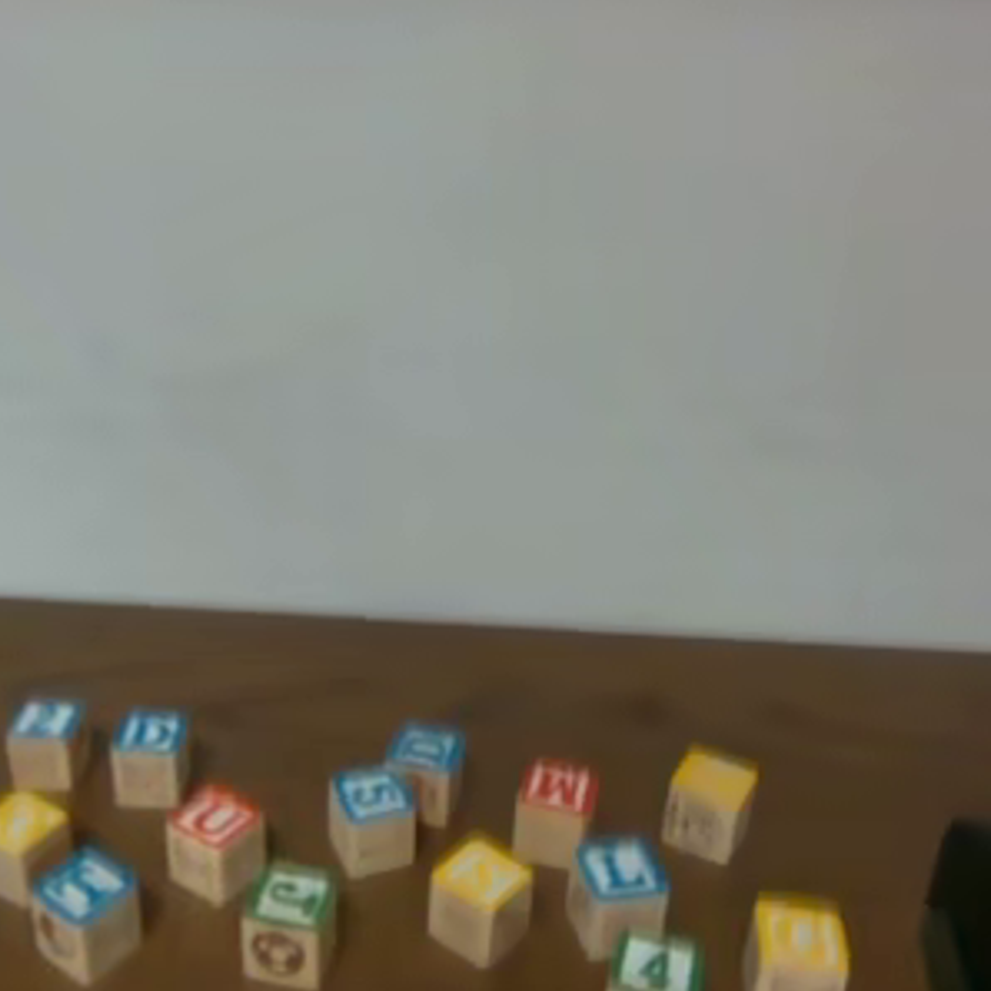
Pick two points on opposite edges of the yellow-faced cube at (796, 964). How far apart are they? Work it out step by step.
True size ≈ 3.4 cm
Opposite edges: (746, 964), (846, 964)
Apparent size = 846 - 746 = 100 px
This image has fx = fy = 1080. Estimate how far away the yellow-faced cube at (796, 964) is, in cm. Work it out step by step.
Depth = focal length * true size / apparent size = 1080 * 3.4 / 100 = 36.7 cm
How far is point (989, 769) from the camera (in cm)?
52.8
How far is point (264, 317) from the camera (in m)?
0.59
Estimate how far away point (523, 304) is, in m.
0.57
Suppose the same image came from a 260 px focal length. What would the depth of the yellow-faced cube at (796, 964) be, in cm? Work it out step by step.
Depth = focal length * true size / apparent size = 260 * 3.4 / 100 = 8.8 cm
